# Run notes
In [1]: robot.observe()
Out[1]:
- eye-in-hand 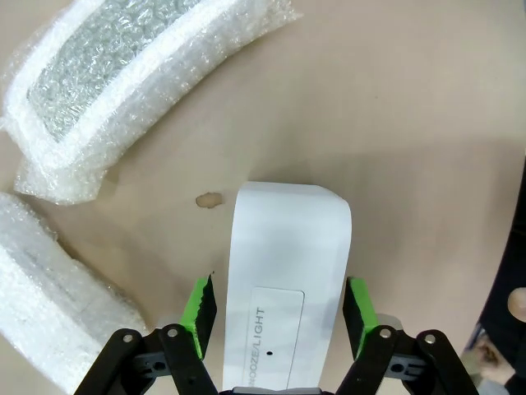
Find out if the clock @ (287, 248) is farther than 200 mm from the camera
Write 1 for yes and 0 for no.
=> 0
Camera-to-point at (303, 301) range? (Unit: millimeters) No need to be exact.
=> 116
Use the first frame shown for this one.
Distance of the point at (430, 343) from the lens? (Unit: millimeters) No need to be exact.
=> 86
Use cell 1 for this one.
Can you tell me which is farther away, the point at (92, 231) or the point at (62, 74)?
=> point at (92, 231)
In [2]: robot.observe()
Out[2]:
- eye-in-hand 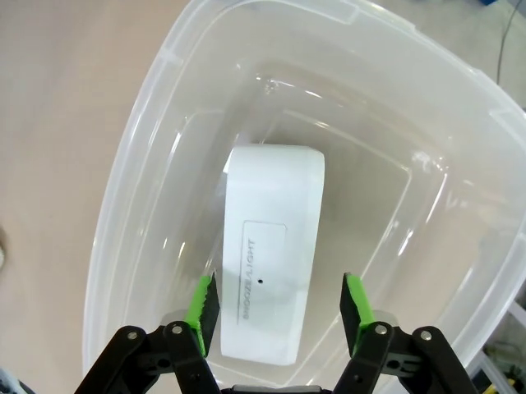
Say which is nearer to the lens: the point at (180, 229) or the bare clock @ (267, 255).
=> bare clock @ (267, 255)
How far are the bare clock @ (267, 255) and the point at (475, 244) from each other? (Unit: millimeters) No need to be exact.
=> 197
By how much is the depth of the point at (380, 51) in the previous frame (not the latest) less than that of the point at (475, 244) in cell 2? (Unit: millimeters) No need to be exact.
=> 53
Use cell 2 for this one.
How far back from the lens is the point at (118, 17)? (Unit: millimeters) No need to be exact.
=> 188
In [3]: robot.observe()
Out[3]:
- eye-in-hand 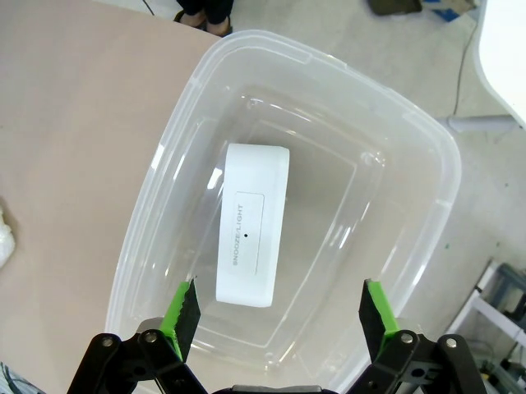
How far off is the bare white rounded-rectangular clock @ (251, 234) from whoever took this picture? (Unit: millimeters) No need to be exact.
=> 225
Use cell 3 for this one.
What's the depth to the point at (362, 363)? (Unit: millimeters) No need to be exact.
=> 224
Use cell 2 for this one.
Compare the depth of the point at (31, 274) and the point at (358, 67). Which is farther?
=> point at (31, 274)
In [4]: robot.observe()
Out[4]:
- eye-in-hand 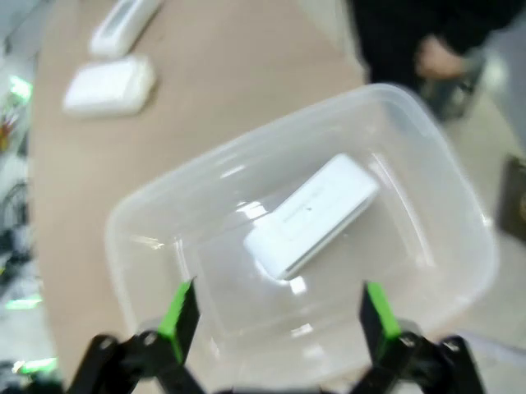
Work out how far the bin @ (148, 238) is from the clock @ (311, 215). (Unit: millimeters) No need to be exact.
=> 180
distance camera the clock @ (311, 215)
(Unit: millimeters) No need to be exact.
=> 264
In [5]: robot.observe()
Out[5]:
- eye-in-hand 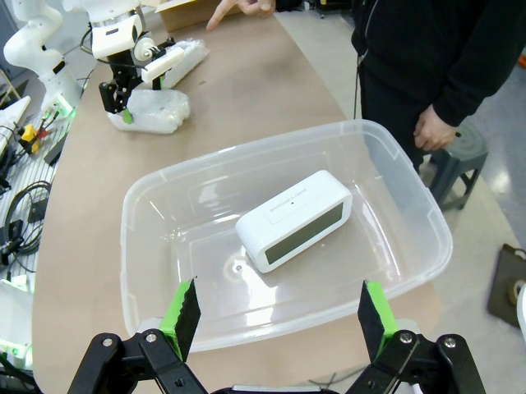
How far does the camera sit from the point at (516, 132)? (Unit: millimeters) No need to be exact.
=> 1562
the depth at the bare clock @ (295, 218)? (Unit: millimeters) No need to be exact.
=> 320
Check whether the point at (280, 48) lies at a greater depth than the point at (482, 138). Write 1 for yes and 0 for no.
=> 0
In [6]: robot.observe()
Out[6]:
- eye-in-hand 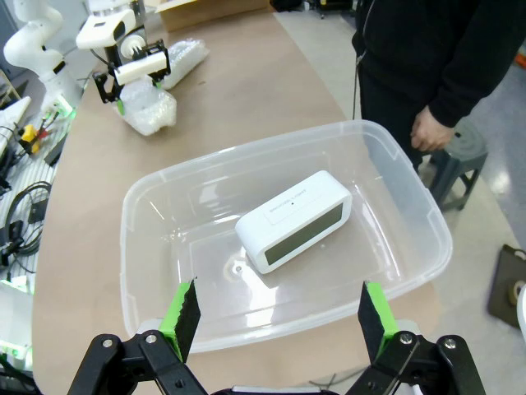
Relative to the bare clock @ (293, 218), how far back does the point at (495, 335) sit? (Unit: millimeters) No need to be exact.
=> 633
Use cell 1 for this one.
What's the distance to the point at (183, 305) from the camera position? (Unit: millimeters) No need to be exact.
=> 192
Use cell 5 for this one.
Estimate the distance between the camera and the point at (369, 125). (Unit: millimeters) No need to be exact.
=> 338
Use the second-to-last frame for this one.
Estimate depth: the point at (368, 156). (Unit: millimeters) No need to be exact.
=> 369
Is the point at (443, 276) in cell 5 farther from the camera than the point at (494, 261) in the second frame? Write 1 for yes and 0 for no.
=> 1
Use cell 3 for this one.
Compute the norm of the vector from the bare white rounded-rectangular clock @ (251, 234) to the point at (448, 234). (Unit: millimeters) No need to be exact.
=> 1459
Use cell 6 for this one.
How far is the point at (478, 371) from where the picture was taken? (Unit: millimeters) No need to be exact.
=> 894
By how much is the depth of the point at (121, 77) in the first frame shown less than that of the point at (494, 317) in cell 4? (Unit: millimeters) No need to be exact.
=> 857
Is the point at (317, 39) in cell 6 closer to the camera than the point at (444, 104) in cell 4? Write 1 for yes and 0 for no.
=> 0
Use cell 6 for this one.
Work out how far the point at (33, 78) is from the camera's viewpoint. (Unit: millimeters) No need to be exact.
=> 2944
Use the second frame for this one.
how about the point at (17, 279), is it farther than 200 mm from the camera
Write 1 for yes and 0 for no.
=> 1
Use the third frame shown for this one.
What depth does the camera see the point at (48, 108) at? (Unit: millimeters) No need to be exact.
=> 261
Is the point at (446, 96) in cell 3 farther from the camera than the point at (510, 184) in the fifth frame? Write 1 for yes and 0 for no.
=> 0
